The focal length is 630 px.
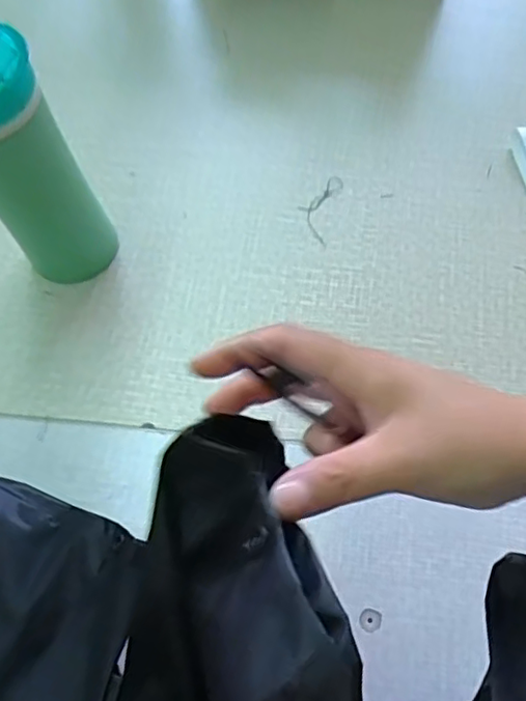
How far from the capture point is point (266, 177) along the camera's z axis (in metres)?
0.560

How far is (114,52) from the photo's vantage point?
2.159 feet

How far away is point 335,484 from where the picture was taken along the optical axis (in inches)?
8.96

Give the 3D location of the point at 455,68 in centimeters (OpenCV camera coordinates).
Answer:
(19.1, -27.6, 61.0)

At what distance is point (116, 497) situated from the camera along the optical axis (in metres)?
0.449

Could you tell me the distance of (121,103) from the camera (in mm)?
620

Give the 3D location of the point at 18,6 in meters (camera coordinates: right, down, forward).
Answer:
(-0.259, -0.367, 0.712)

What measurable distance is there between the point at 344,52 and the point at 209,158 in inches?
6.78

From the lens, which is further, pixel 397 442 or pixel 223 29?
pixel 223 29

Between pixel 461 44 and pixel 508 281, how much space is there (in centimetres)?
28.7

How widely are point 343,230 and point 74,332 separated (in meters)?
0.234

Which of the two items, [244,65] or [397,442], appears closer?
[397,442]

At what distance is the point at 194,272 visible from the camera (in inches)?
20.67

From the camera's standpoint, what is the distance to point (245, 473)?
23.8 cm

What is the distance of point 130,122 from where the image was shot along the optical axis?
0.607 metres

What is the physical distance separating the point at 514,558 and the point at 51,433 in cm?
33.1

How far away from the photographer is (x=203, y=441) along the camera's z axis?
0.782 feet

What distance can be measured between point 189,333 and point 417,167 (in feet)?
0.818

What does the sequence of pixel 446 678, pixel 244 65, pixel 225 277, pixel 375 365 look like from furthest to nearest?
pixel 244 65 → pixel 225 277 → pixel 446 678 → pixel 375 365

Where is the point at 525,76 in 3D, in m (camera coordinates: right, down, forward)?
(0.252, -0.262, 0.587)

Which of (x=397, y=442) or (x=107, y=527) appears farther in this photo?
(x=107, y=527)

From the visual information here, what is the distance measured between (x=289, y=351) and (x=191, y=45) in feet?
1.654

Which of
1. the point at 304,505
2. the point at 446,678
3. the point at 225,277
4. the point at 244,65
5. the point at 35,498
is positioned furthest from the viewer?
the point at 244,65
